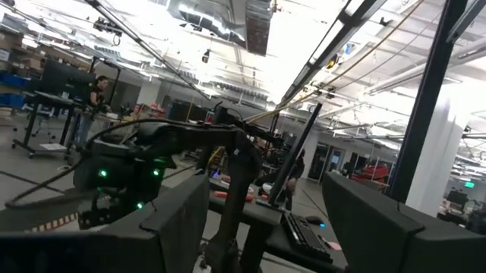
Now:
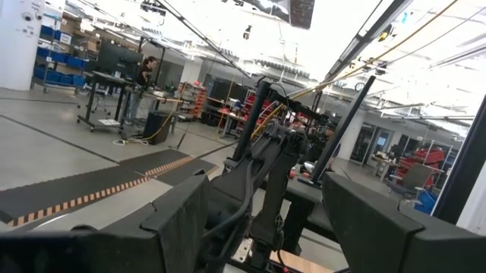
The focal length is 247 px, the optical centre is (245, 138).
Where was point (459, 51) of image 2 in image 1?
[393, 79]
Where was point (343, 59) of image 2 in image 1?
[297, 84]
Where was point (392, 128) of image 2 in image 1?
[344, 147]
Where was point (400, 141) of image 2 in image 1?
[351, 159]
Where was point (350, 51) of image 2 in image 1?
[303, 77]
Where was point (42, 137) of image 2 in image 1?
out of view
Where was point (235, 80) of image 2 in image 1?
[194, 101]
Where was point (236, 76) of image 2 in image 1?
[195, 97]
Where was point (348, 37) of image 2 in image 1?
[301, 64]
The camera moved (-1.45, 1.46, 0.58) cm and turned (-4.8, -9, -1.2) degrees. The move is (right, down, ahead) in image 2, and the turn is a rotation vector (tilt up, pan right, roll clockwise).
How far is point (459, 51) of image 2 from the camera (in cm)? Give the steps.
Same point in image 1: (393, 79)
Lens distortion: small
With the camera's turn undone = (393, 79) rotated by (4.8, 9, 1.2) degrees = (458, 52)
Disparity in x = 458 - 459 = -1 px, too small to triangulate
Depth ≈ 332.7 cm
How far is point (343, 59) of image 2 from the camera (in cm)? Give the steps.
Same point in image 1: (297, 84)
Lens distortion: small
With the camera's turn undone = (297, 84) rotated by (4.8, 9, 1.2) degrees = (342, 60)
Disparity in x = 342 - 343 = -1 px, too small to triangulate
Depth ≈ 362.5 cm
